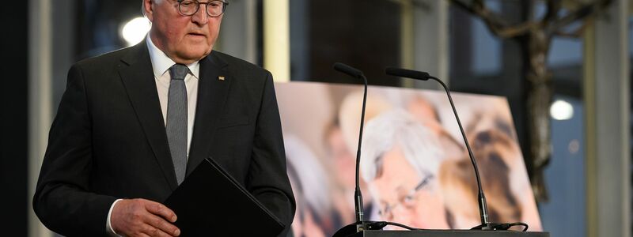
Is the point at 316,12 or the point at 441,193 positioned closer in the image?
the point at 441,193

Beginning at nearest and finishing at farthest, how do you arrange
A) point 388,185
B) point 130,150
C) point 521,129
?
point 130,150 < point 388,185 < point 521,129

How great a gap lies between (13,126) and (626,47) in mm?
8373

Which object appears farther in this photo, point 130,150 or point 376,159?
point 376,159

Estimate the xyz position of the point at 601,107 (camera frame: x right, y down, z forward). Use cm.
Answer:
(244, -9, 1744)

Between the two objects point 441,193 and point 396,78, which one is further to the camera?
point 396,78

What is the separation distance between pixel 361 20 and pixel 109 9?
366 cm

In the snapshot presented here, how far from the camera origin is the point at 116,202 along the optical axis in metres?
4.43

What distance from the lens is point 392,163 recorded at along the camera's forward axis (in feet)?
29.0

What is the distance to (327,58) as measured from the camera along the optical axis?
541 inches

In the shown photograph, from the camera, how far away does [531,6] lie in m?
16.5

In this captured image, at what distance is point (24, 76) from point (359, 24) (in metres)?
4.54

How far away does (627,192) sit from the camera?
17.2m

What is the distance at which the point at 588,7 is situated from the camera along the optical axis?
16.3 meters

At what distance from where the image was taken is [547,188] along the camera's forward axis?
16.8m

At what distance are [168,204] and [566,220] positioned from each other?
13169 millimetres

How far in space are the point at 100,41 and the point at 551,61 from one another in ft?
23.6

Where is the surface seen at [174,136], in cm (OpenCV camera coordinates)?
(-33, 4, 475)

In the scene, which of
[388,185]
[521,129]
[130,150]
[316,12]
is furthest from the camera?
[521,129]

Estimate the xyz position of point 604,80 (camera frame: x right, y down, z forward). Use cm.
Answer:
(246, -33, 1739)

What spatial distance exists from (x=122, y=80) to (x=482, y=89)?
11283 millimetres

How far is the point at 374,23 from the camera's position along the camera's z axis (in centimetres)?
1441

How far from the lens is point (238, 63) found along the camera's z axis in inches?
200
